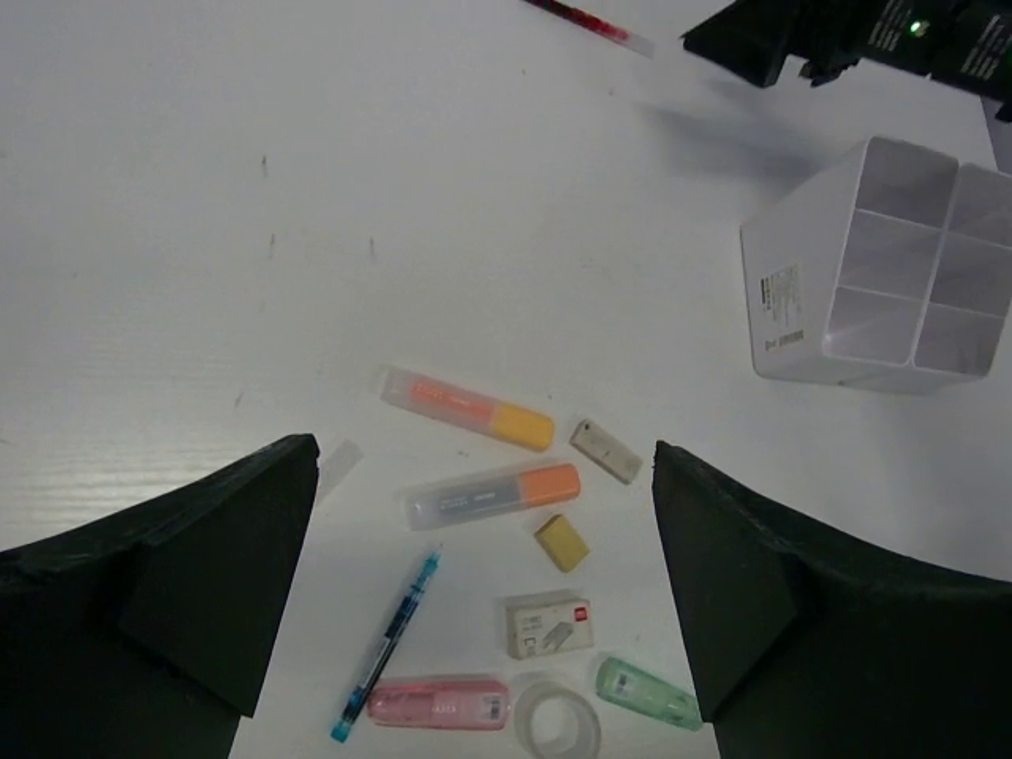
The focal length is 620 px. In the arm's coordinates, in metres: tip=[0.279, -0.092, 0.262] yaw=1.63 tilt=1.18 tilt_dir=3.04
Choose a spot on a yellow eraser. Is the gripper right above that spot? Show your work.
Yellow eraser: at (557, 536)
Going straight down, the gripper lands at: (343, 515)
Error right in the image ≈ 0.139 m
Error up in the image ≈ -0.010 m
Image right, in the arm's axes = (cos(yaw), sin(yaw)) = (cos(1.63), sin(1.63)) = (-0.059, 0.998)
Image up, in the arm's axes = (-sin(yaw), cos(yaw)) = (-0.998, -0.059)
Move = error right × image right + error up × image up = 0.139 × (-0.059, 0.998) + (-0.010) × (-0.998, -0.059) = (0.002, 0.139) m
Goal = tip + move = (0.279, -0.092) + (0.002, 0.139) = (0.281, 0.047) m
Distance to move = √(0.002² + 0.139²) = 0.139 m
Lined up (within 0.02 m)? 0.139 ≥ 0.02, so no
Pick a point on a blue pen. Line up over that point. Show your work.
Blue pen: at (356, 702)
Going straight down, the gripper lands at: (343, 515)
Error right in the image ≈ 0.015 m
Error up in the image ≈ -0.105 m
Image right, in the arm's axes = (cos(yaw), sin(yaw)) = (cos(1.63), sin(1.63)) = (-0.059, 0.998)
Image up, in the arm's axes = (-sin(yaw), cos(yaw)) = (-0.998, -0.059)
Move = error right × image right + error up × image up = 0.015 × (-0.059, 0.998) + (-0.105) × (-0.998, -0.059) = (0.104, 0.021) m
Goal = tip + move = (0.279, -0.092) + (0.104, 0.021) = (0.383, -0.071) m
Distance to move = √(0.104² + 0.021²) = 0.106 m
Lined up to begin with (within 0.02 m)? 0.106 ≥ 0.02, so no
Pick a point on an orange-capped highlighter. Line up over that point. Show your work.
Orange-capped highlighter: at (419, 394)
Going straight down, the gripper lands at: (343, 515)
Error right in the image ≈ 0.041 m
Error up in the image ≈ 0.077 m
Image right, in the arm's axes = (cos(yaw), sin(yaw)) = (cos(1.63), sin(1.63)) = (-0.059, 0.998)
Image up, in the arm's axes = (-sin(yaw), cos(yaw)) = (-0.998, -0.059)
Move = error right × image right + error up × image up = 0.041 × (-0.059, 0.998) + 0.077 × (-0.998, -0.059) = (-0.079, 0.036) m
Goal = tip + move = (0.279, -0.092) + (-0.079, 0.036) = (0.200, -0.056) m
Distance to move = √((-0.079)² + 0.036²) = 0.087 m
Lined up to begin with (within 0.02 m)? 0.087 ≥ 0.02, so no
